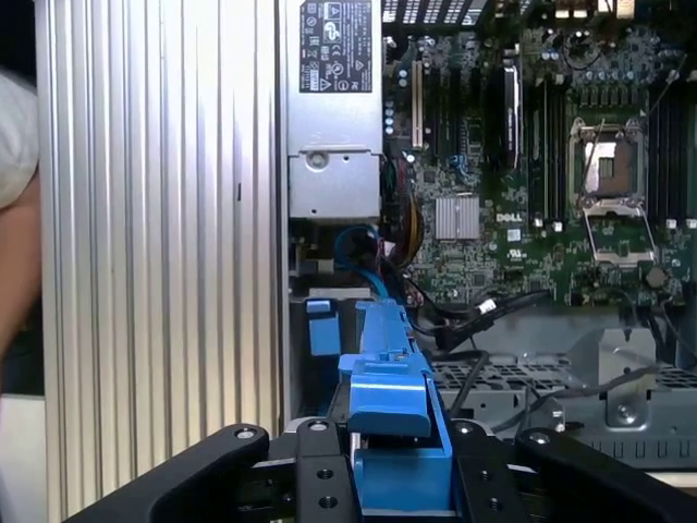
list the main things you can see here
I can see a ribbed metal panel, a power supply with a black label, a green motherboard, cables, blue plastic parts and a black gripper.
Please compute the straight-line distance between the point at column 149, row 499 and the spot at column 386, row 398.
5.4 centimetres.
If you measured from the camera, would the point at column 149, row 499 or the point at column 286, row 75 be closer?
The point at column 149, row 499.
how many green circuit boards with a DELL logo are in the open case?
There is one green board with a DELL logo.
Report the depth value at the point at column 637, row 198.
43.5 centimetres.
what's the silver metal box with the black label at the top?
It's the computer's power supply.
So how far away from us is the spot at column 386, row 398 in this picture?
10.6 centimetres.
